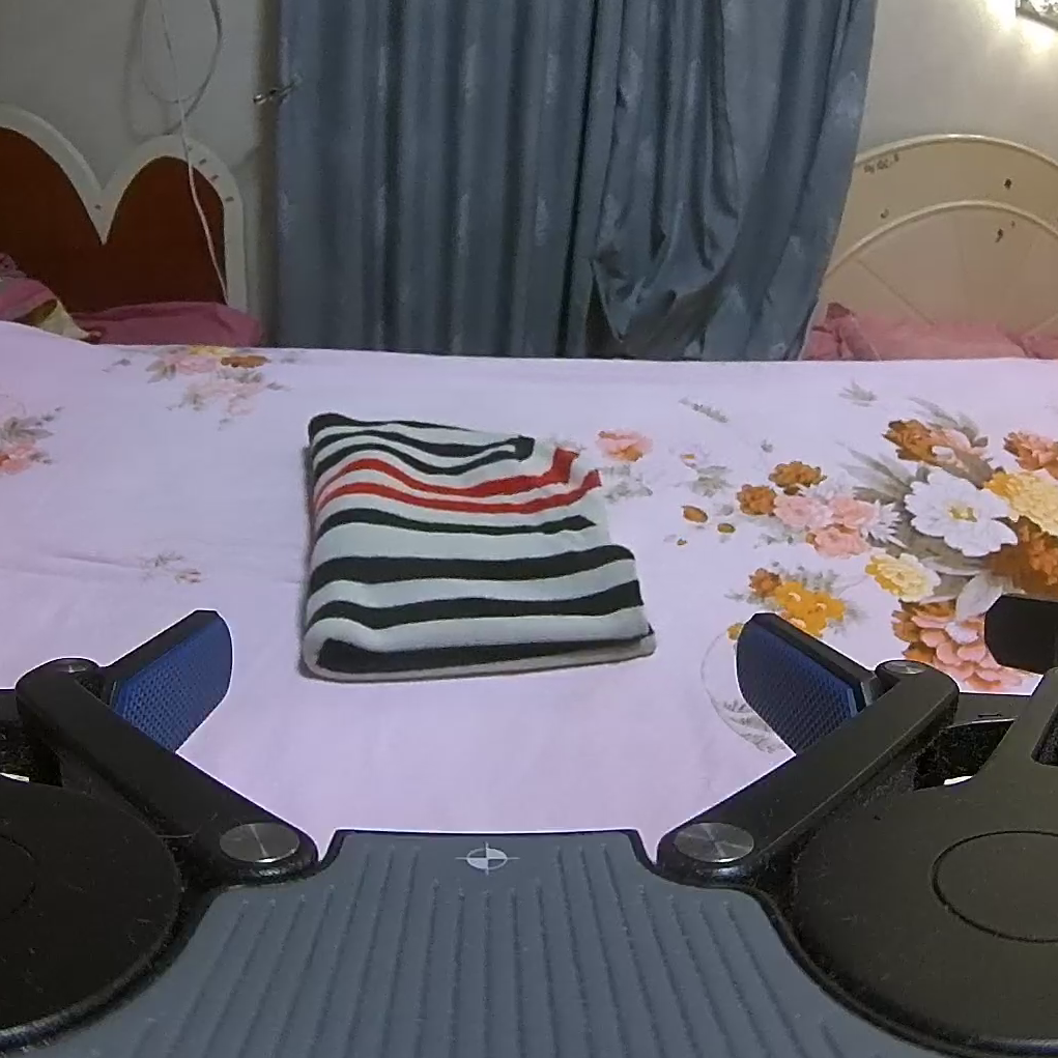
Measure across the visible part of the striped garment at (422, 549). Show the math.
Actual size ≈ 21.7 cm
Endpoints: (306, 547), (632, 555)
Size in the image = √((632 - 306)² + (555 - 547)²) = 326 px
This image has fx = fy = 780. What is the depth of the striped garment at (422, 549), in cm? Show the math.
Depth = focal length × actual size / size in the image = 780 × 21.7 / 326 = 51.9 cm
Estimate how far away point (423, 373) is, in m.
0.904
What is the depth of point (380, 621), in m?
0.457
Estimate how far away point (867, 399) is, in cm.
89.2
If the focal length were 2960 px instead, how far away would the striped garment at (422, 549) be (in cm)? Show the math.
Depth = focal length × actual size / size in the image = 2960 × 21.7 / 326 = 197.0 cm
